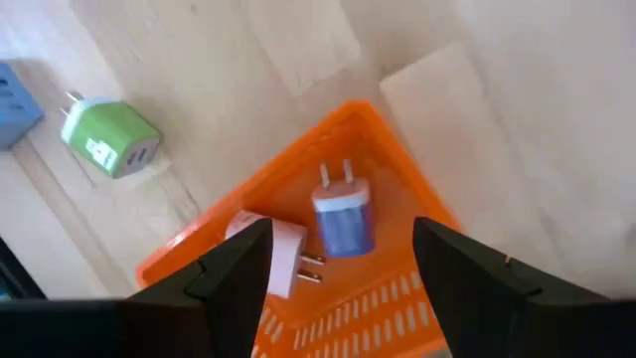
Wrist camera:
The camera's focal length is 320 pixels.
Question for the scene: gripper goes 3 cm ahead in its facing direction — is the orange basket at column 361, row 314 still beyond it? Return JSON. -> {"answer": true}
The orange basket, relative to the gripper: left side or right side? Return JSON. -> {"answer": "right"}
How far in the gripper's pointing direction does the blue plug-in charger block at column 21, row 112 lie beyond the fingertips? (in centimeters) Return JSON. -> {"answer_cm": 11.4}
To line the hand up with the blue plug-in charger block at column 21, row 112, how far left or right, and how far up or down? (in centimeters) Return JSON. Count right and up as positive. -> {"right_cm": -20.4, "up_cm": 2.2}
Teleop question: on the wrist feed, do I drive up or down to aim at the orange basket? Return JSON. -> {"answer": "down"}
